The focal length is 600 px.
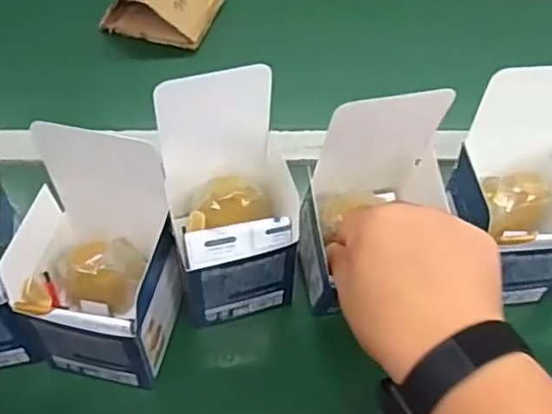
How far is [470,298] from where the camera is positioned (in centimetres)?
31.3

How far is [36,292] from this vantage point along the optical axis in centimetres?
40.2

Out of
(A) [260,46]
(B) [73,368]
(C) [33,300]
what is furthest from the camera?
(A) [260,46]

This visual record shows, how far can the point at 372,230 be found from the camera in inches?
13.48

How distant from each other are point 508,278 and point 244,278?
0.203 metres

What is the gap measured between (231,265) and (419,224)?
0.142 metres

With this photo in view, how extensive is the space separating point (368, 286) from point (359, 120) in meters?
0.105

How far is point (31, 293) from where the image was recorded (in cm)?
39.6

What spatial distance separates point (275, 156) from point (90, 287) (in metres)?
0.165

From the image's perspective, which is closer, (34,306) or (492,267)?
(492,267)

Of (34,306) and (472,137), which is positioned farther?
(472,137)

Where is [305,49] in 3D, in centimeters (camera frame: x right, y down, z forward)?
(4.4, -23.9, 91.2)

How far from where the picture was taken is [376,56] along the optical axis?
36.98 inches

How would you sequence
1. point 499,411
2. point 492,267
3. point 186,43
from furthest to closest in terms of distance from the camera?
point 186,43 → point 492,267 → point 499,411

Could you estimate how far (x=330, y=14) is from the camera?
2.918ft

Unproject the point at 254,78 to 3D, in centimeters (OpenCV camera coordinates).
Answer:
(-1.4, -8.6, 40.1)

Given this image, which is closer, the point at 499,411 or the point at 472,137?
the point at 499,411

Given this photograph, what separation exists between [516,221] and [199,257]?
24.2cm

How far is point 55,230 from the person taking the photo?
41.6cm

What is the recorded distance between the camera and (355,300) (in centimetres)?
34.1

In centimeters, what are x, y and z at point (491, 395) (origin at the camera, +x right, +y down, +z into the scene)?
(9.9, 8.7, 27.6)

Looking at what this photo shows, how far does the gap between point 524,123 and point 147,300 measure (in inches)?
11.71

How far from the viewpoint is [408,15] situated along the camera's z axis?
90.3 centimetres
